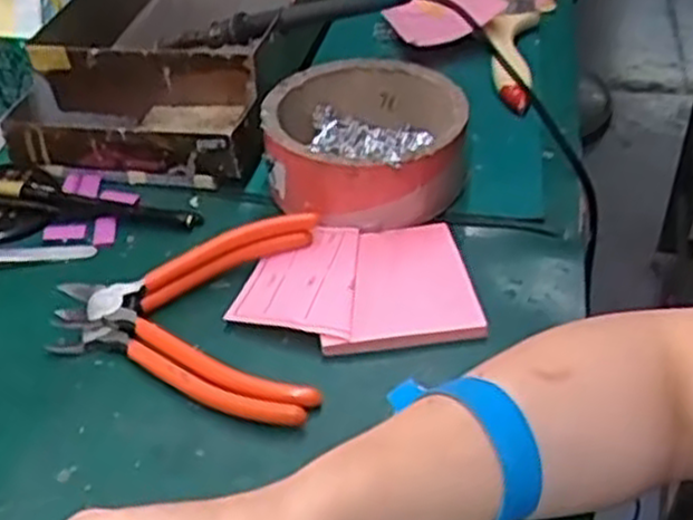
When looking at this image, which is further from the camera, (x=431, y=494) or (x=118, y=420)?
(x=118, y=420)

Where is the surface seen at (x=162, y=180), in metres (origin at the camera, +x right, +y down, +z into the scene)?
(-0.117, -0.051, 0.546)

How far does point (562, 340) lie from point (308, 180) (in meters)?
0.186

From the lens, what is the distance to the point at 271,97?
1.727ft

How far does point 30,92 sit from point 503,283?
13.34 inches

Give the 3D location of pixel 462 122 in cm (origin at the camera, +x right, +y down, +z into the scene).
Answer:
(6.8, -8.0, 50.7)

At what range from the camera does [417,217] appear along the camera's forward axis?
0.513 meters

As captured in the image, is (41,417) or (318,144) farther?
(318,144)

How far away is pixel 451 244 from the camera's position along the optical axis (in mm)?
495

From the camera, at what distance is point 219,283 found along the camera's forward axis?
489 mm

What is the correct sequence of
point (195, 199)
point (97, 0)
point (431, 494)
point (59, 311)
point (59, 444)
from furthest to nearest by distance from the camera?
point (97, 0), point (195, 199), point (59, 311), point (59, 444), point (431, 494)

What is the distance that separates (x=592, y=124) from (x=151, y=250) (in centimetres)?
213.5

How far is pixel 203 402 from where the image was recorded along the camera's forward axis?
16.45 inches

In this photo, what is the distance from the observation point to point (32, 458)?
39.8cm

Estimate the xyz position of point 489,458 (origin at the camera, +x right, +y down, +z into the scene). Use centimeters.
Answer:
(5.4, 7.4, 32.6)

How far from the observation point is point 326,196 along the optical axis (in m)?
0.494

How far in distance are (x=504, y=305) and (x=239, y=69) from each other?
221mm

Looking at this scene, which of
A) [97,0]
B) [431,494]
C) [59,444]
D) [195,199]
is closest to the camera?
[431,494]

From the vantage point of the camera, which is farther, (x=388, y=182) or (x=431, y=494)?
(x=388, y=182)

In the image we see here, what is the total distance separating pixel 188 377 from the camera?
16.66 inches

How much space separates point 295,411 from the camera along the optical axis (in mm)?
405

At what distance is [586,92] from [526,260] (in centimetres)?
191.4

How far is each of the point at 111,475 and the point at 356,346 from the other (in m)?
0.135
